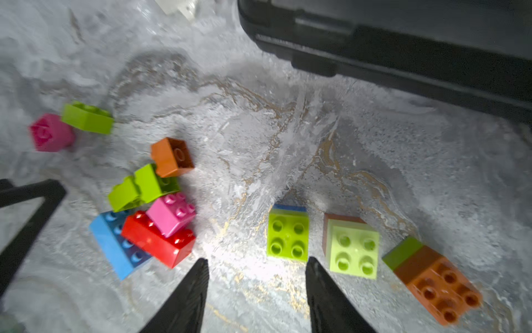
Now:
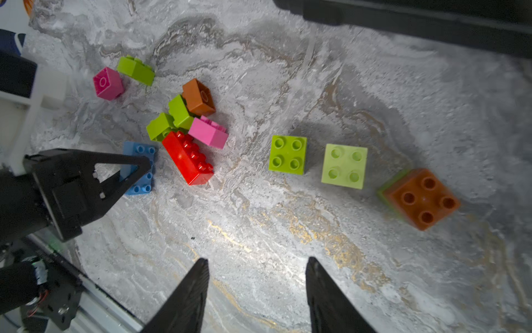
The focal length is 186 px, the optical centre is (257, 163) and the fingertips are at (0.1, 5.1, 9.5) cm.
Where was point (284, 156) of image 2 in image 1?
[284, 240]
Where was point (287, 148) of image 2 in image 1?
[287, 231]
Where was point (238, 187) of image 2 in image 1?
[228, 257]
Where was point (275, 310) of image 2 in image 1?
out of view
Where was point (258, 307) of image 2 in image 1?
out of view
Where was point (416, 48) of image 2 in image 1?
[415, 103]
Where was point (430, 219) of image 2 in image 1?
[453, 319]
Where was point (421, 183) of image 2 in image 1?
[441, 276]
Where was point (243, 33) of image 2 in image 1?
[222, 75]
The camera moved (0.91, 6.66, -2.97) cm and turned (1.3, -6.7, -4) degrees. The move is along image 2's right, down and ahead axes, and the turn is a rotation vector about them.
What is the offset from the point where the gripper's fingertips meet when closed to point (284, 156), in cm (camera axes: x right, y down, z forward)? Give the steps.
Match in image 1: (284, 240)
Lens distortion: small
Corrected for the turn = (284, 240) rotated by (-1.3, 6.7, 4) degrees = (301, 249)
Shift in y = 249 − 156 = 93 px
Pixels from centre = 249 − 163 = 86 px
Depth = (focal length × move down − pixels from centre × move ahead) / shift = (186 × 6.66 − 86 × (-2.97)) / 93 = (1238.76 − (-255.42)) / 93 = 1494.18 / 93 = 16.1 cm
Right of the camera = (x − centre x) × depth / focal length = (284 − 257) × 16.1 / 186 = 2.3 cm
Down from the camera = (y − centre y) × depth / focal length = (156 − 163) × 16.1 / 186 = -0.6 cm
Offset = (right, down, depth) − fingertips = (2.3, -0.6, 16.1) − (0.1, 5.1, 9.5) = (2.2, -5.7, 6.6) cm
Between the fingers? no
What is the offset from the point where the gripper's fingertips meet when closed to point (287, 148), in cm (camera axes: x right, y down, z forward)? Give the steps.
Match in image 1: (287, 231)
Lens distortion: small
Corrected for the turn = (287, 231) rotated by (-1.3, 6.7, 4) degrees = (305, 240)
Shift in y = 240 − 148 = 92 px
Pixels from centre = 240 − 163 = 77 px
Depth = (focal length × move down − pixels from centre × move ahead) / shift = (186 × 6.66 − 77 × (-2.97)) / 92 = (1238.76 − (-228.69)) / 92 = 1467.45 / 92 = 16.0 cm
Right of the camera ≈ 2.5 cm
Down from the camera ≈ -1.1 cm
Offset = (right, down, depth) − fingertips = (2.5, -1.1, 16.0) − (0.1, 5.1, 9.5) = (2.4, -6.2, 6.5) cm
Between the fingers? no
